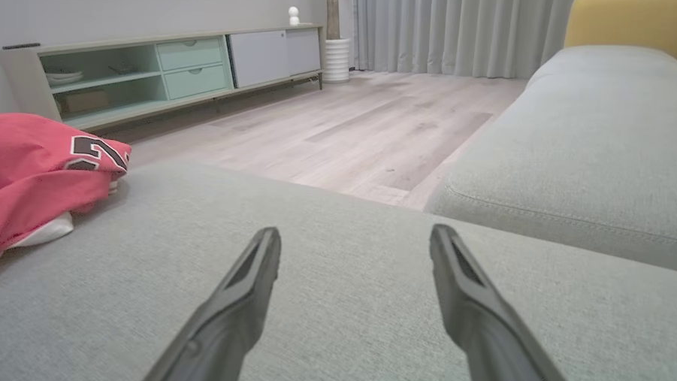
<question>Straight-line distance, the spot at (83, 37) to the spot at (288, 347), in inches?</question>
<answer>About 92.0 in, straight-line.</answer>
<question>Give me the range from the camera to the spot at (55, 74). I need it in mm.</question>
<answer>About 1751 mm.</answer>
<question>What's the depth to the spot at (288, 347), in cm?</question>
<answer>Looks like 21.3 cm.</answer>
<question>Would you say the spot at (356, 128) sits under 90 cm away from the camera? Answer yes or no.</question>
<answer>No</answer>
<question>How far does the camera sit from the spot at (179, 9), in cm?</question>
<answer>237.6 cm, roughly.</answer>
